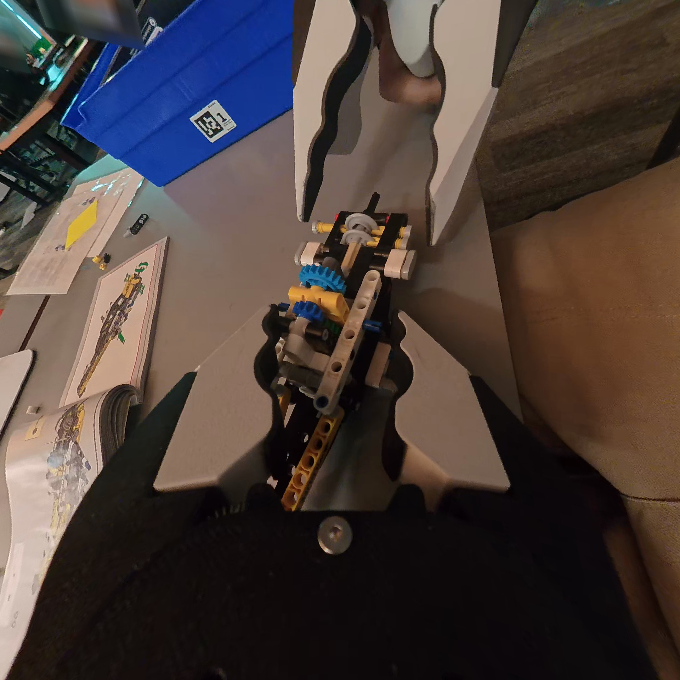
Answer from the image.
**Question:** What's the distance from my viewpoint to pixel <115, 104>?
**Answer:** 11.5 inches

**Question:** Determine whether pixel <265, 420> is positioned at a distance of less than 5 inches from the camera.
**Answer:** Yes

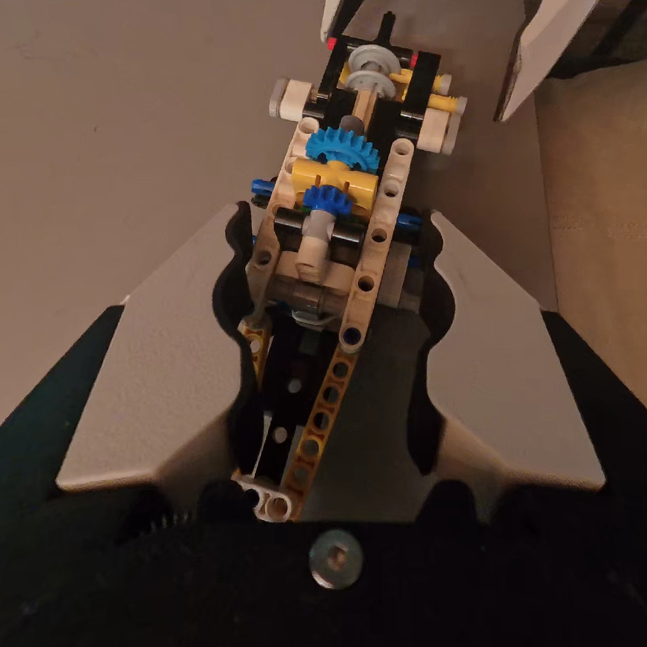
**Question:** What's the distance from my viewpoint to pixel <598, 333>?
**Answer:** 8.0 inches

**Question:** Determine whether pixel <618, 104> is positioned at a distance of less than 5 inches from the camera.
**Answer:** No

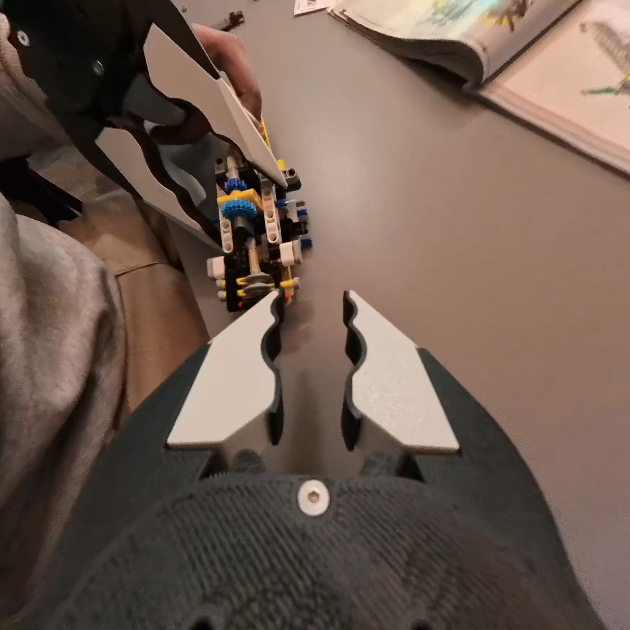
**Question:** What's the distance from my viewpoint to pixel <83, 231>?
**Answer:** 12.2 inches

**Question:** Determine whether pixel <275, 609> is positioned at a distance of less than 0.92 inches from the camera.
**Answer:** No

